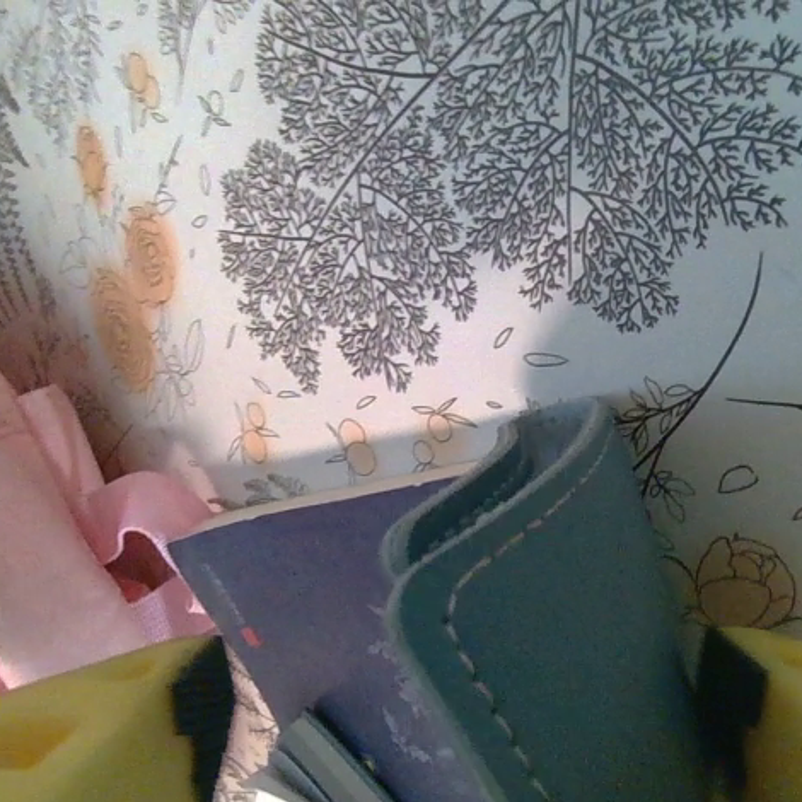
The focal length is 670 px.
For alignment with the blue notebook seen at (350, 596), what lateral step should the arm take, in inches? Best guess: 1.1 inches to the left.
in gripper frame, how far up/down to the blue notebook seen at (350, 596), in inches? Go 1.6 inches down.
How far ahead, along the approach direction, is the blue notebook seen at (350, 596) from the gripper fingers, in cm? Still 6.0 centimetres.
